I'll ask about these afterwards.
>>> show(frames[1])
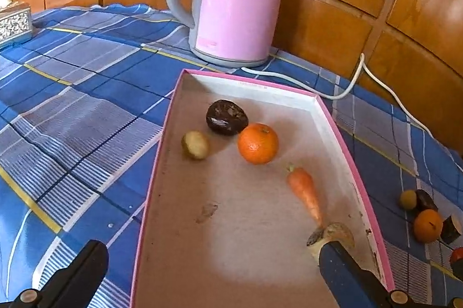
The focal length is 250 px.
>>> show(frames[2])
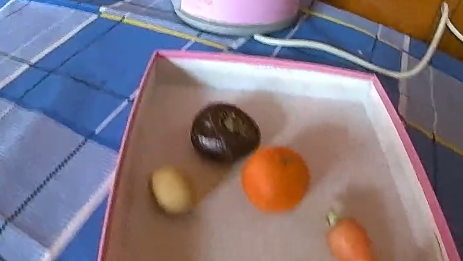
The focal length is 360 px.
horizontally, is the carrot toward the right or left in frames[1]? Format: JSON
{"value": "right"}
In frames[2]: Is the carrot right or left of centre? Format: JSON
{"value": "right"}
